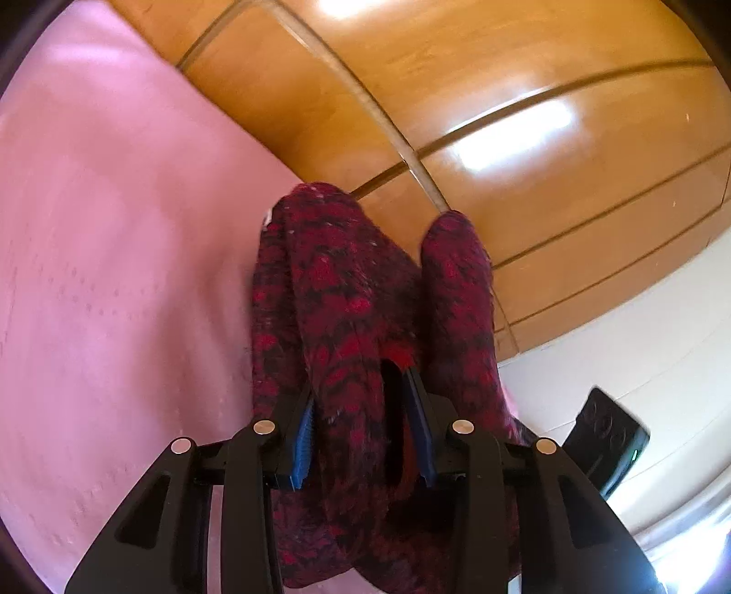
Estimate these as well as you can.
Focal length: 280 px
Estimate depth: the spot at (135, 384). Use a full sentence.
The spot at (135, 384) appears at a camera distance of 4.2 inches.

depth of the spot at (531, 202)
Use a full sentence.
From the viewpoint of this photo, the spot at (531, 202) is 20.1 inches away.

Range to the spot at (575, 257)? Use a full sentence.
The estimated depth of the spot at (575, 257) from the camera is 25.5 inches.

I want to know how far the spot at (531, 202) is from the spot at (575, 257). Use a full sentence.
The estimated distance from the spot at (575, 257) to the spot at (531, 202) is 11.7 inches.

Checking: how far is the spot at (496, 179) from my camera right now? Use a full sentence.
The distance from the camera to the spot at (496, 179) is 18.5 inches.

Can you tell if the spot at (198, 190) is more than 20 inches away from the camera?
no

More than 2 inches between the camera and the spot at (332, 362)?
yes

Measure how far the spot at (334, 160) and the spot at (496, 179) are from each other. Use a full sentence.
The real-world distance between the spot at (334, 160) and the spot at (496, 179) is approximately 12.1 inches.

